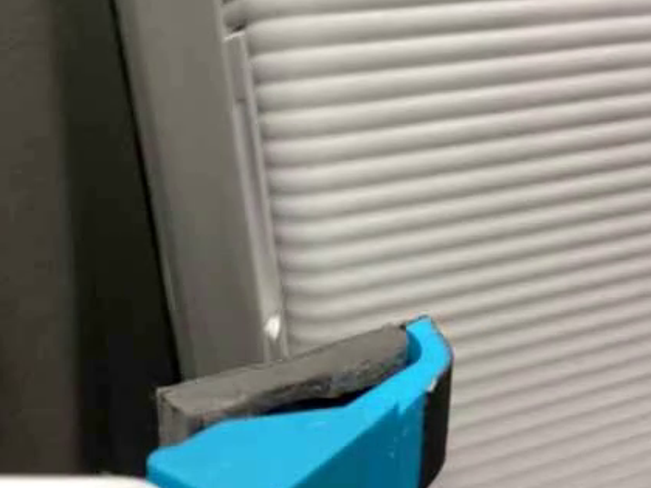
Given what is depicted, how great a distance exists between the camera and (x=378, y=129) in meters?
0.184

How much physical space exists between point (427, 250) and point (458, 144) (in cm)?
3.1

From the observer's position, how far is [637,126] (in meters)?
0.218

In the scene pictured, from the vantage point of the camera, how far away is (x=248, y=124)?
0.663 ft

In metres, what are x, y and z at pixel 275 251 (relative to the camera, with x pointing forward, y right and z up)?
(0.206, -0.015, -0.002)

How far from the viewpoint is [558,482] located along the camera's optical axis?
0.238 m

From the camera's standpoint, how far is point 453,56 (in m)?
0.187

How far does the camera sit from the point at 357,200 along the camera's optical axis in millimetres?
186

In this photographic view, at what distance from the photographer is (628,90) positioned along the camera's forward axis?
0.214 meters

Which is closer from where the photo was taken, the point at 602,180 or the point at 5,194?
the point at 602,180

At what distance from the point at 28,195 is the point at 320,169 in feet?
0.843

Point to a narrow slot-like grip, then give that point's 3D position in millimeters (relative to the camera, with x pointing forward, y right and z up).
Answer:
(251, 168), at (209, -22, 23)

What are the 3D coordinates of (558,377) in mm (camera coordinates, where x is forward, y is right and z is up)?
(228, 76, -44)

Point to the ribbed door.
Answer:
(471, 185)

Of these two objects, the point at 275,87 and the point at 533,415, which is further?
the point at 533,415

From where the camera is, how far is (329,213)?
0.613 feet

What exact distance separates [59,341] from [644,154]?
1.064ft

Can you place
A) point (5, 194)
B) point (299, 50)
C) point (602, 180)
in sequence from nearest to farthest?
point (299, 50) → point (602, 180) → point (5, 194)

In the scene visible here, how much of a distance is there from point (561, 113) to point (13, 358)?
13.24 inches
